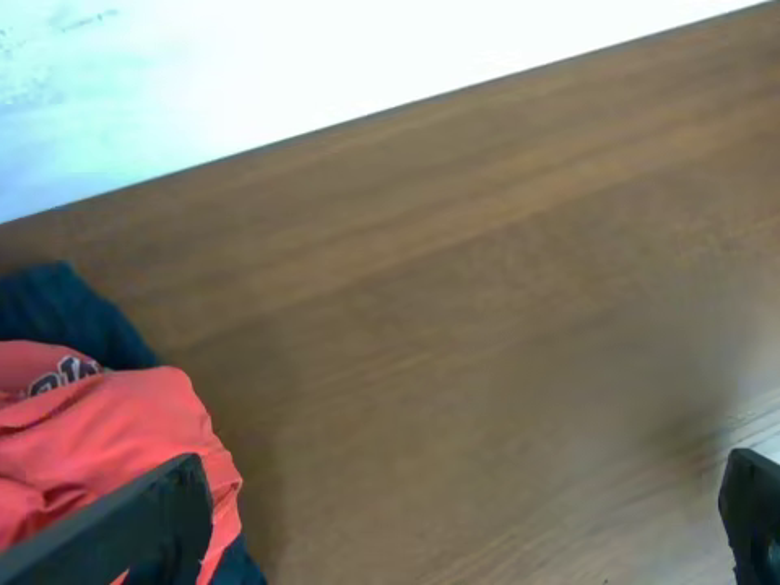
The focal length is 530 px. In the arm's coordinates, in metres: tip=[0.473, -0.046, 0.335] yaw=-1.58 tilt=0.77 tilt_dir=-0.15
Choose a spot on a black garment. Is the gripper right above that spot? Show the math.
Black garment: at (39, 307)
Where the gripper would land: (410, 464)
Gap right in the picture ≈ -0.265 m
Gap up in the picture ≈ 0.104 m
Picture right, in the arm's axes = (cos(yaw), sin(yaw)) = (cos(-1.58), sin(-1.58)) = (-0.009, -1.000)
Picture up, in the arm's axes = (-sin(yaw), cos(yaw)) = (1.000, -0.009)
Move = gap right * picture right + gap up * picture up = -0.265 * (-0.009, -1.000) + 0.104 * (1.000, -0.009) = (0.106, 0.264) m
Target = tip + move = (0.473, -0.046) + (0.106, 0.264) = (0.579, 0.218) m
Distance to move = sqrt(0.106^2 + 0.264^2) = 0.284 m
Lined up (within 0.02 m)? 0.284 >= 0.02, so no
